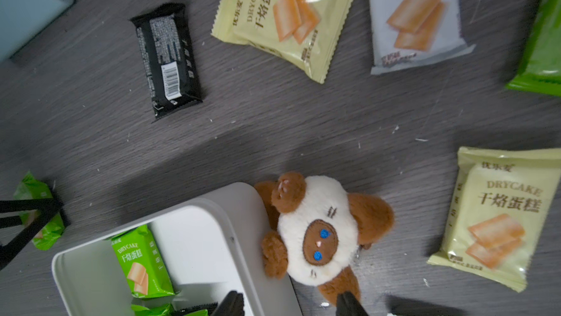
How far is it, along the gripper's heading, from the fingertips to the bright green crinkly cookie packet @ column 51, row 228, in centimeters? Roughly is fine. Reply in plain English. Only counting the approach direction, the bright green crinkly cookie packet @ column 51, row 228 is forward of the fingertip plane by 13 cm.
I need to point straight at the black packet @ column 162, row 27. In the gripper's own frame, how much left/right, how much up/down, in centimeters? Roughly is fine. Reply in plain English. To center the black packet @ column 162, row 27 on the tool axis, the gripper moves 11 cm to the left and 11 cm up.
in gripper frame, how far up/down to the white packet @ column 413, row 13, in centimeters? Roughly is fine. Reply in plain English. In the gripper's frame, the vertical correction needed to align with the white packet @ column 413, row 13 is 11 cm up.
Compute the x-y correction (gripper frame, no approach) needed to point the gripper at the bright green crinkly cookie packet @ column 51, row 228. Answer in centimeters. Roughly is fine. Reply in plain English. Aligning the claw with the bright green crinkly cookie packet @ column 51, row 228 in gripper coordinates takes 28 cm to the left and 7 cm down.
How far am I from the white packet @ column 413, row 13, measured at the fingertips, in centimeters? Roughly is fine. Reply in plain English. From the fingertips, the distance to the white packet @ column 413, row 13 comes to 16 cm.
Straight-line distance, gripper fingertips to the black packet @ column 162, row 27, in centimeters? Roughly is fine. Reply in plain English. Distance from the fingertips to the black packet @ column 162, row 27: 21 cm.
